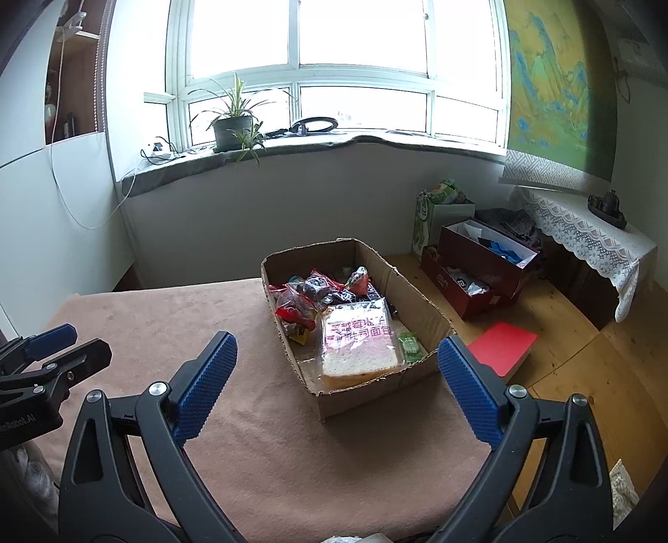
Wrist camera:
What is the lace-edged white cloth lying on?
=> The table on the right
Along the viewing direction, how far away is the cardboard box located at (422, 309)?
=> approx. 0.306 m
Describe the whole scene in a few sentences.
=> A bright room with a wide window is seen from behind two sets of black gripper jaws with blue pads, with part of another gripper at the left edge. In the middle, an open cardboard box of packaged food sits on a surface covered with a pinkish-brown cloth. More boxes and a red item lie to the right, near a colourful hanging picture.
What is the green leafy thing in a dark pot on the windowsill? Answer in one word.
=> Plant
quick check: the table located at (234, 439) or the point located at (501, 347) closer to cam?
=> the table
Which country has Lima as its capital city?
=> Peru
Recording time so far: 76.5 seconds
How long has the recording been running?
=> The recording has been running for 76.5 seconds.
